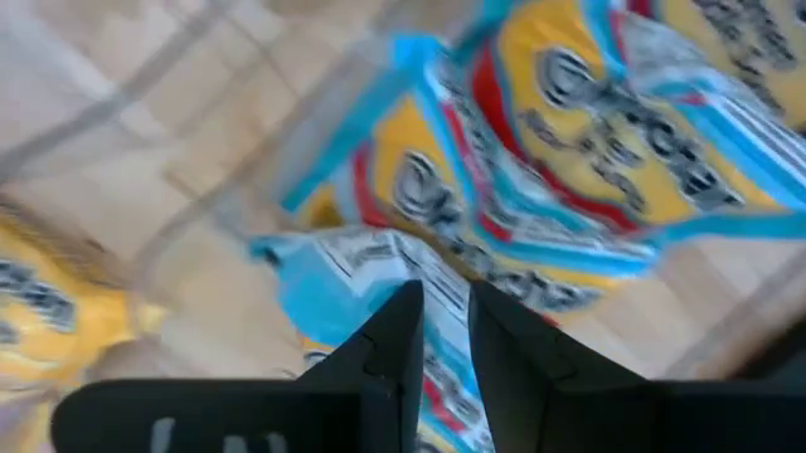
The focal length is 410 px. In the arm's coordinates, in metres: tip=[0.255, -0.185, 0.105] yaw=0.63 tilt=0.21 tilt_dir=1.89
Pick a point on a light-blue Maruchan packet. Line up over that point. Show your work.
Light-blue Maruchan packet: at (343, 268)
Spot straight below the gripper: (436, 278)
Offset right in the picture ≈ -0.030 m
Offset up in the picture ≈ 0.002 m
Picture right, in the arm's axes = (cos(yaw), sin(yaw)) = (cos(0.63), sin(0.63)) = (0.808, 0.589)
Picture up, in the arm's axes = (-sin(yaw), cos(yaw)) = (-0.589, 0.808)
Move = offset right × picture right + offset up × picture up = -0.030 × (0.808, 0.589) + 0.002 × (-0.589, 0.808) = (-0.025, -0.016) m
New position = tip + move = (0.255, -0.185) + (-0.025, -0.016) = (0.230, -0.201) m
Distance to move = √((-0.025)² + (-0.016)²) = 0.030 m
Lined up already (within 0.02 m)? 0.030 ≥ 0.02, so no
